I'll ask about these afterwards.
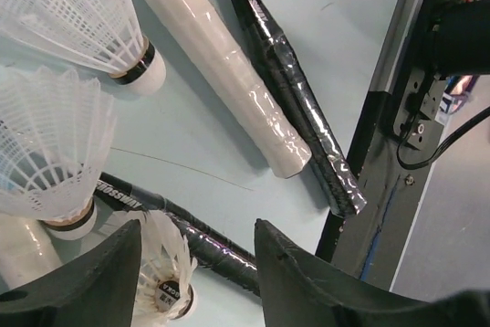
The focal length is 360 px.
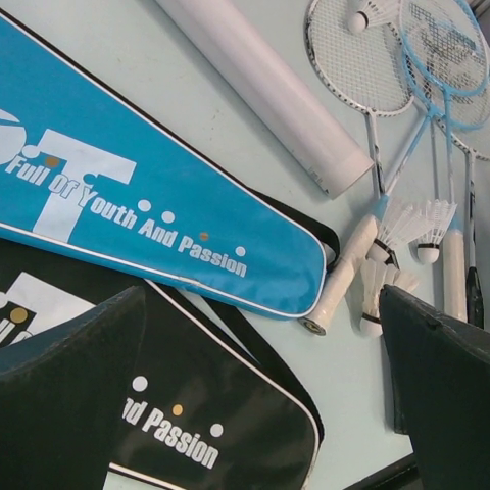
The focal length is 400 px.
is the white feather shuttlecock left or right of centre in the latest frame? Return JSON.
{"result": "right"}

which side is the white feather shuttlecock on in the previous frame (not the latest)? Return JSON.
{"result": "left"}

